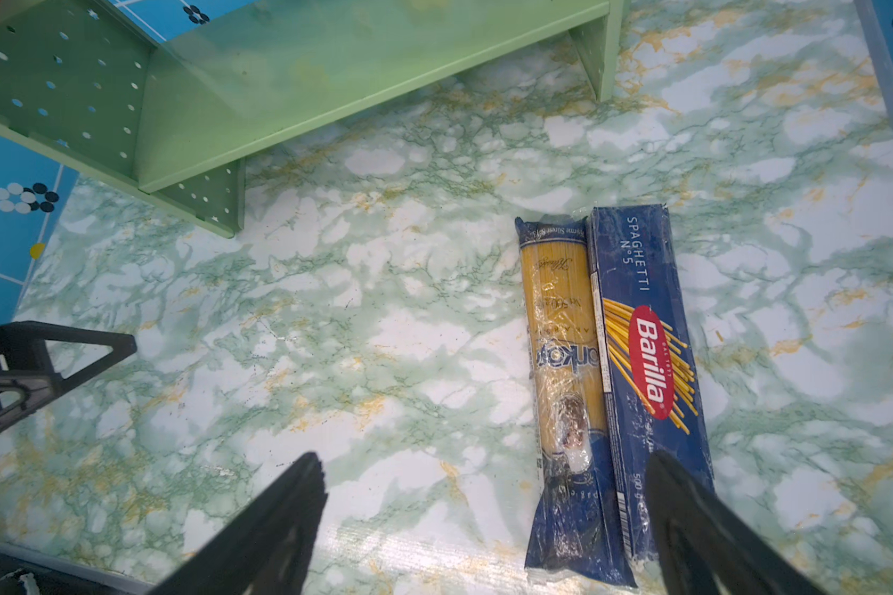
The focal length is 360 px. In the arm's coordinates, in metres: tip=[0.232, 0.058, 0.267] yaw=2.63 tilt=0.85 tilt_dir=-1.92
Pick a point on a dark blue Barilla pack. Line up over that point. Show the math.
Dark blue Barilla pack: pixel (651, 385)
Going straight down, the gripper lands at: (525, 435)
Error right in the picture ~ 0.102 m
Error up in the picture ~ 0.037 m
Picture right, in the arm's axes = (cos(yaw), sin(yaw)) = (cos(2.63), sin(2.63)) = (-0.872, 0.490)
Picture up, in the arm's axes = (-sin(yaw), cos(yaw)) = (-0.490, -0.872)
Move = error right * picture right + error up * picture up = 0.102 * (-0.872, 0.490) + 0.037 * (-0.490, -0.872) = (-0.107, 0.018) m
Goal = tip + move = (0.232, 0.058) + (-0.107, 0.018) = (0.125, 0.076) m
Length of the move = sqrt((-0.107)**2 + 0.018**2) = 0.109 m
Lined up before moving (within 0.02 m)? 0.109 >= 0.02, so no
